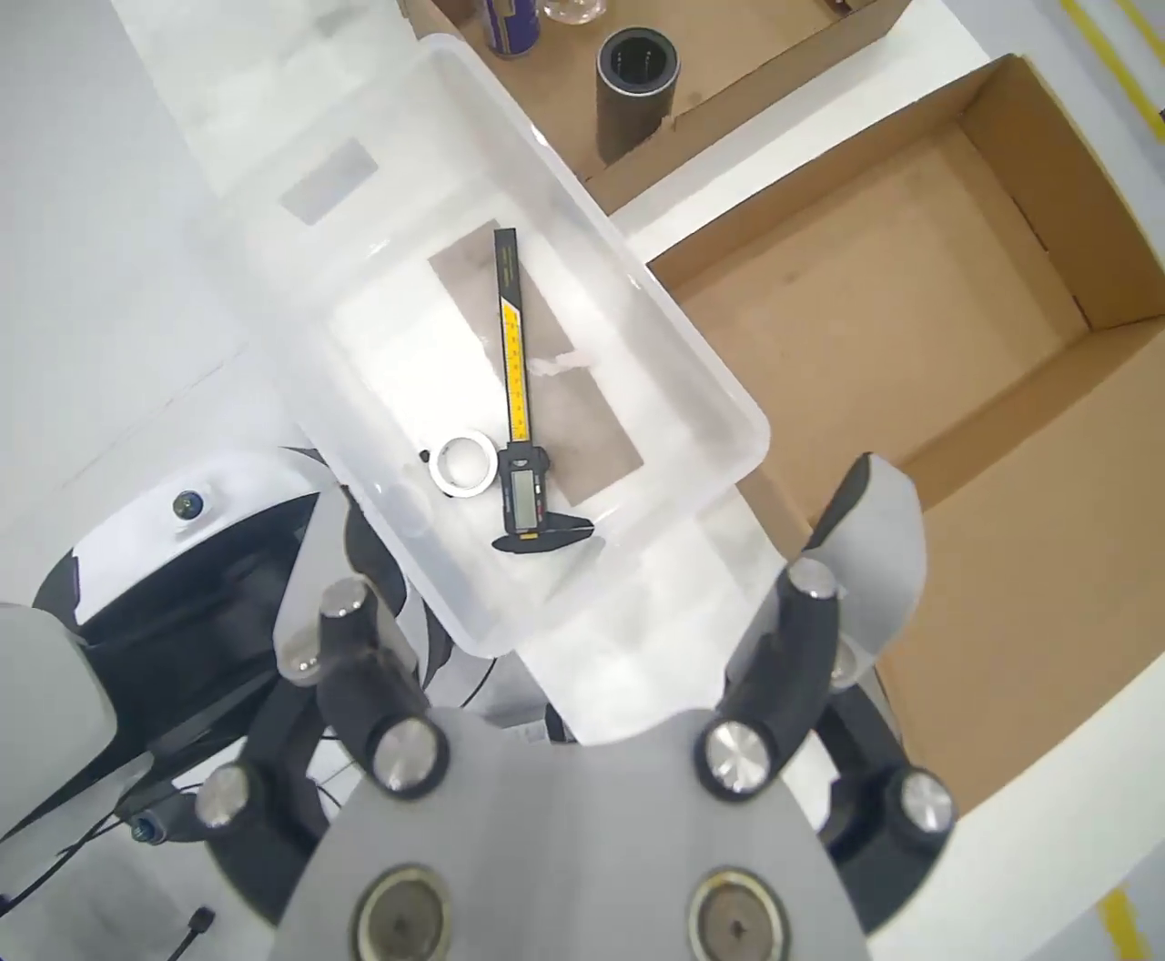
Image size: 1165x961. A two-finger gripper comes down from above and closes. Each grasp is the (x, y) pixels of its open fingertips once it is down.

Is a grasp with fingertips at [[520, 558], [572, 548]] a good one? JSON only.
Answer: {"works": false, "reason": "slips"}

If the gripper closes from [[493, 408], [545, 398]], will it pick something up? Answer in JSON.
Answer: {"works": true}

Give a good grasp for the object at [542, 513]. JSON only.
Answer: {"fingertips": [[491, 398], [545, 383]]}

